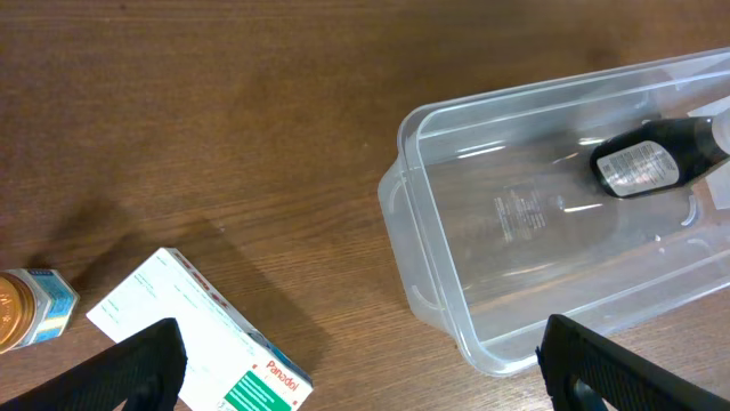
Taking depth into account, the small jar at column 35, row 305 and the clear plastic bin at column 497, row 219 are 11.4 inches apart.
